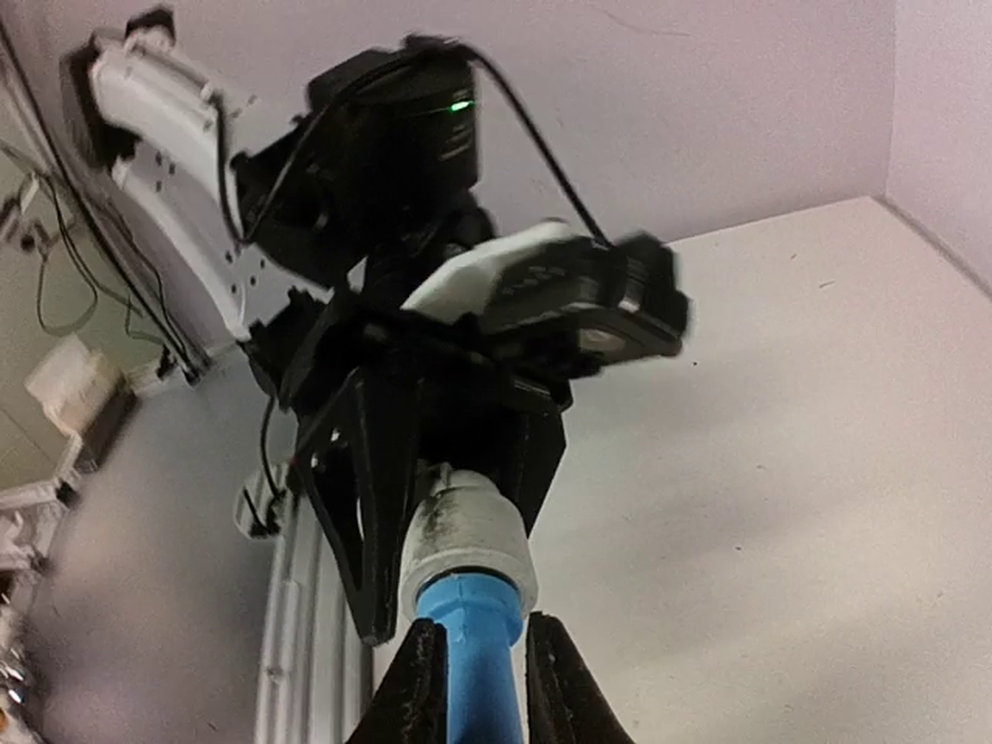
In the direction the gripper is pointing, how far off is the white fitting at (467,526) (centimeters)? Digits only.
4.2
